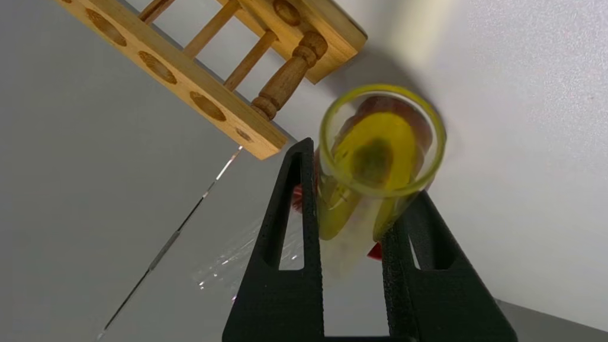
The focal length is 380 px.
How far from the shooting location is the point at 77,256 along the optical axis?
0.352 metres

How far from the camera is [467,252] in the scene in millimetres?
426

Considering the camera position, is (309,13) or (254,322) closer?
(254,322)

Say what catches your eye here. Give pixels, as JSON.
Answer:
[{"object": "yellow tube", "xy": [378, 160]}]

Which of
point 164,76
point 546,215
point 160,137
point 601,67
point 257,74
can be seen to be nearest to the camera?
point 601,67

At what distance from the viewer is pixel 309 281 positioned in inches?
3.17

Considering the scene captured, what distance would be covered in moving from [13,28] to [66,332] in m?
0.276

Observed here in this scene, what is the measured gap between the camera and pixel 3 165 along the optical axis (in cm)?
33.5

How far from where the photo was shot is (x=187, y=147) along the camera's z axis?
392 mm

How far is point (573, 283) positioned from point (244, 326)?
37.1cm

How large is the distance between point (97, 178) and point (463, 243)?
0.375 meters

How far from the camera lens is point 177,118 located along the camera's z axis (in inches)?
15.34

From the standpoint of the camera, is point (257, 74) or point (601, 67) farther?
point (257, 74)

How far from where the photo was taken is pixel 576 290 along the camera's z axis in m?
0.342

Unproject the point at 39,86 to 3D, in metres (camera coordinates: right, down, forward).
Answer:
(-0.239, -0.076, 0.347)

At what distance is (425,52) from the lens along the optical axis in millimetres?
202

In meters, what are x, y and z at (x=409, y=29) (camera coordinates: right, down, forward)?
(0.054, -0.073, 0.195)

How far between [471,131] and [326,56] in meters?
0.102
